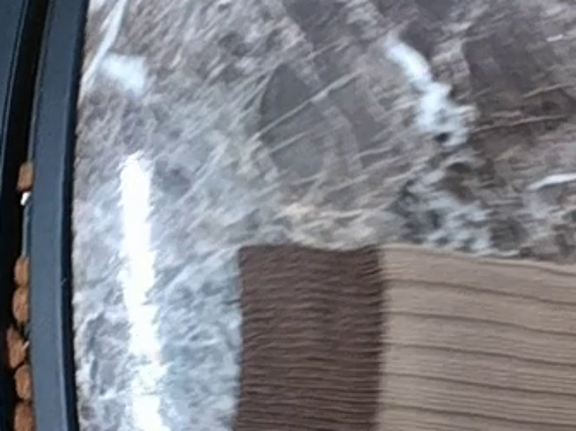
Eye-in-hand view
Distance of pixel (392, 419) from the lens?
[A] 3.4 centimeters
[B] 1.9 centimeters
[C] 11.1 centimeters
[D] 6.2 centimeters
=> C
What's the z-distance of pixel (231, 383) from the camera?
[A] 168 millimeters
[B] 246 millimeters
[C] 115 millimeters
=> C
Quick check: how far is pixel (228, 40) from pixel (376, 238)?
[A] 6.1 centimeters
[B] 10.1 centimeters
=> A
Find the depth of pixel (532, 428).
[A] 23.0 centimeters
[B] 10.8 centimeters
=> B
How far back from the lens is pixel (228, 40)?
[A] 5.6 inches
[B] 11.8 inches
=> A
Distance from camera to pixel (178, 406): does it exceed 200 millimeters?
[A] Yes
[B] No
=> B
